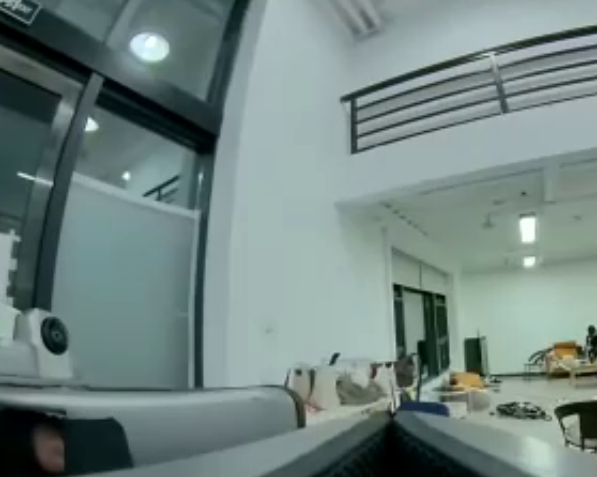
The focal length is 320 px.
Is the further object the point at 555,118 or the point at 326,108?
the point at 326,108

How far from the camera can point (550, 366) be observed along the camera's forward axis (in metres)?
5.079

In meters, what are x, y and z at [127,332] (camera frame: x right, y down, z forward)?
(-1.077, 0.561, 1.961)

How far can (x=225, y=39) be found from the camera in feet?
9.633

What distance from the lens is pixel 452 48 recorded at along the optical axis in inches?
121.02

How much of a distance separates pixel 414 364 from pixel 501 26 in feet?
12.004

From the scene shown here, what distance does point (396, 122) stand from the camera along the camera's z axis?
10.611 feet

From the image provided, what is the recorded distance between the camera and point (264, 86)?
268.3cm

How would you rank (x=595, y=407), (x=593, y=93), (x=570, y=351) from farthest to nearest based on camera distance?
(x=570, y=351)
(x=593, y=93)
(x=595, y=407)

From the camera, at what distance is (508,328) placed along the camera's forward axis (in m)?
5.733

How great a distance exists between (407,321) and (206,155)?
13.682ft

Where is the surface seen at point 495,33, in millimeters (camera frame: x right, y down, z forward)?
(2022, -2337, 2787)

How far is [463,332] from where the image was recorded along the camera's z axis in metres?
6.430

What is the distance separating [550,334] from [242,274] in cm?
643.7

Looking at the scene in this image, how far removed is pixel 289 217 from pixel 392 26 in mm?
3067

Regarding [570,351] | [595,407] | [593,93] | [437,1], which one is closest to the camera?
[595,407]

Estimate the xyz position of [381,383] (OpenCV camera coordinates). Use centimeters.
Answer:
(52.2, 97.7, 199.2)

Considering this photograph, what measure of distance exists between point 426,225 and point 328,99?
2.468 m

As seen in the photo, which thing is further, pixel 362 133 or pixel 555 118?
pixel 362 133

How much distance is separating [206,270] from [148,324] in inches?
20.42

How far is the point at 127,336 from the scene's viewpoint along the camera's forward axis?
195.7 centimetres

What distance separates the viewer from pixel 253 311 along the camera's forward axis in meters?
2.282

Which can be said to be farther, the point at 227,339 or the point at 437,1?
the point at 437,1
